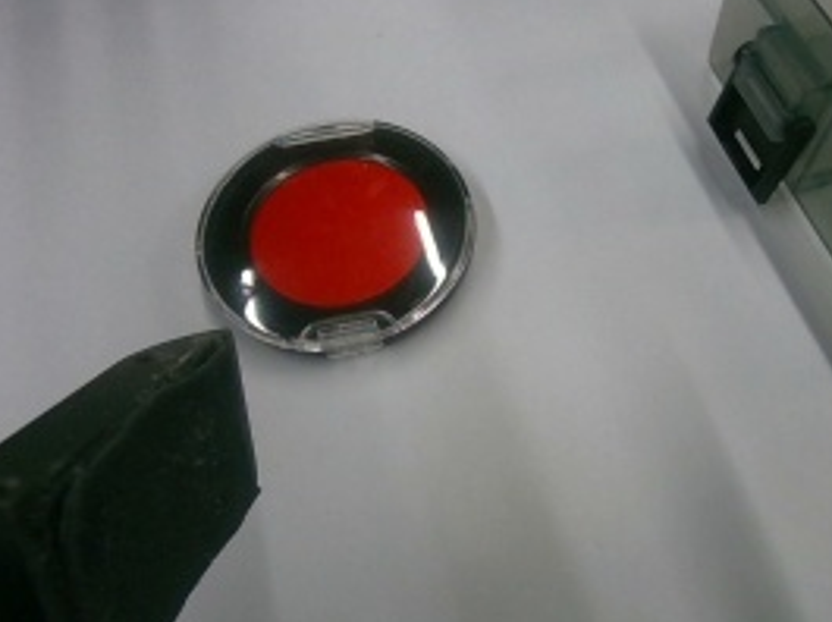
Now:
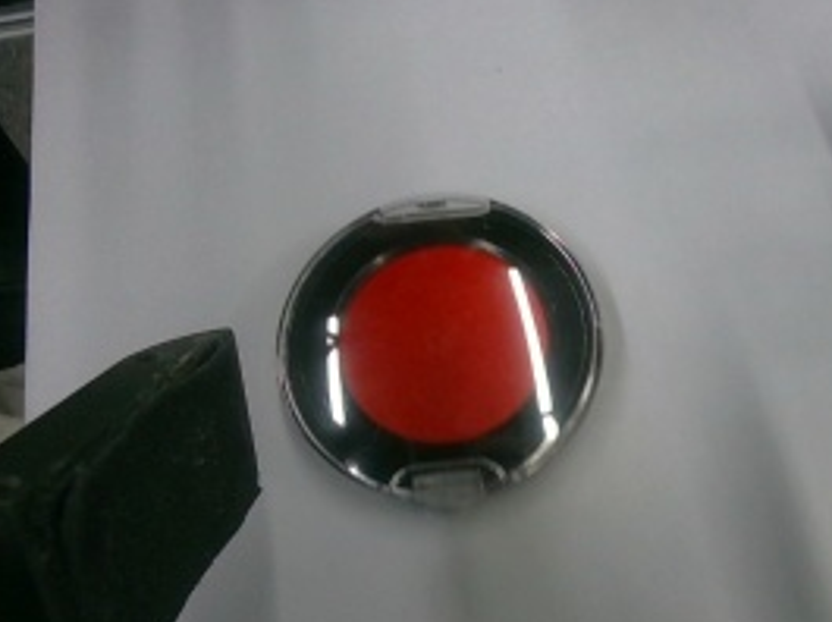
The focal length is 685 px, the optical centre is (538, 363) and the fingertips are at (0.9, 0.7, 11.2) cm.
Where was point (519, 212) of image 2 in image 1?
[400, 127]
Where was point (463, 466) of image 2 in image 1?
[361, 317]
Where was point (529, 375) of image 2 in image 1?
[416, 246]
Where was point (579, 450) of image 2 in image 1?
[464, 305]
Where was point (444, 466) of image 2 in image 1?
[344, 319]
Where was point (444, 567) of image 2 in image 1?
[356, 415]
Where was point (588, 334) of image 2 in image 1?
[463, 211]
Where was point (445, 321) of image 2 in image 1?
[341, 215]
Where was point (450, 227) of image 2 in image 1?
[341, 145]
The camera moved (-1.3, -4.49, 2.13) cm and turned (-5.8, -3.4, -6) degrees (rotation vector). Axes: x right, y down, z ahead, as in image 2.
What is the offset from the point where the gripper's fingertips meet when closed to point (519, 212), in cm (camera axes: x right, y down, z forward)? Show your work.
Same point in image 1: (400, 127)
Lens distortion: small
With the camera's turn undone = (400, 127) rotated by (5.8, 3.4, 6) degrees = (467, 37)
Disparity in y = 37 − 212 = -175 px
Pixels from centre = 37 − 363 = -326 px
Depth = (focal length × move down − pixels from centre × move ahead) / disparity = (685 × (-4.49) − (-326) × 2.13) / (-175) = (-3075.65 − (-694.38)) / (-175) = -2381.27 / (-175) = 13.6 cm
Right of the camera = (x − centre x) × depth / focal length = (519 − 538) × 13.6 / 685 = -0.4 cm
Down from the camera = (y − centre y) × depth / focal length = (212 − 363) × 13.6 / 685 = -3.0 cm
Offset = (right, down, depth) − fingertips = (-0.4, -3.0, 13.6) − (0.9, 0.7, 11.2) = (-1.3, -3.7, 2.4) cm
Would closing now pinch that exact spot? no
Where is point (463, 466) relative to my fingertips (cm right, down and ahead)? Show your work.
Same point in image 1: (361, 317)
Lens distortion: small
With the camera's turn undone = (361, 317) rotated by (5.8, 3.4, 6) degrees = (411, 232)
Disparity in y = 232 − 466 = -234 px
Pixels from centre = 232 − 363 = -131 px
Depth = (focal length × move down − pixels from centre × move ahead) / disparity = (685 × (-4.49) − (-131) × 2.13) / (-234) = (-3075.65 − (-279.03)) / (-234) = -2796.62 / (-234) = 12.0 cm
Right of the camera = (x − centre x) × depth / focal length = (463 − 538) × 12.0 / 685 = -1.3 cm
Down from the camera = (y − centre y) × depth / focal length = (466 − 363) × 12.0 / 685 = 1.8 cm
Offset = (right, down, depth) − fingertips = (-1.3, 1.8, 12.0) − (0.9, 0.7, 11.2) = (-2.2, 1.1, 0.8) cm
Would closing now pinch that exact spot? maybe
